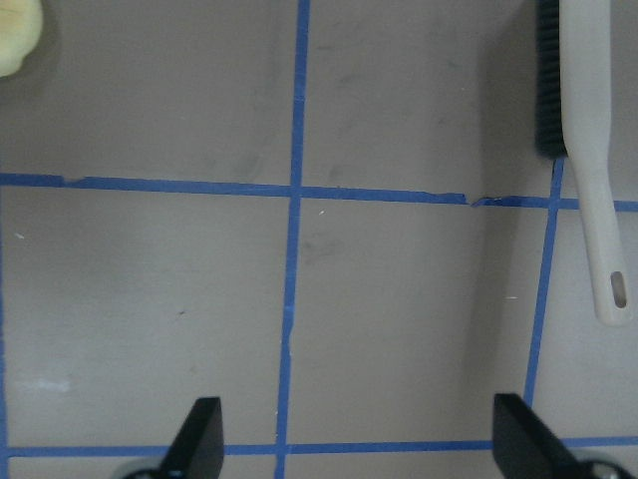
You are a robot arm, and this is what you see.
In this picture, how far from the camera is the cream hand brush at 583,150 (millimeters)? 365 millimeters
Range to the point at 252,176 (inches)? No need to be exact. 15 inches
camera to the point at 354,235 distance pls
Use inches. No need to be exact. 16 inches
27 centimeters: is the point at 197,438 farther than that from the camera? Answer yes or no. no
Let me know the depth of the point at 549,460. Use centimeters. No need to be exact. 11 centimeters
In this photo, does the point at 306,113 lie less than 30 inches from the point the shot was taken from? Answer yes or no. yes
